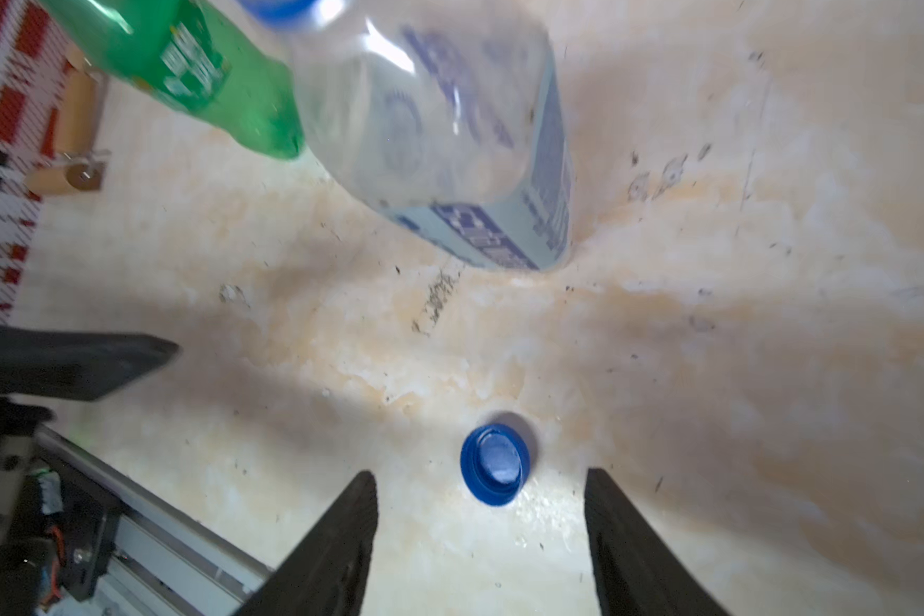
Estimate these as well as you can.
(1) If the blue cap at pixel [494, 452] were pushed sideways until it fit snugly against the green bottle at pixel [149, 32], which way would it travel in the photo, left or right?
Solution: left
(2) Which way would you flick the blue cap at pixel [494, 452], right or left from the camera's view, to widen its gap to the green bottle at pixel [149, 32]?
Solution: right
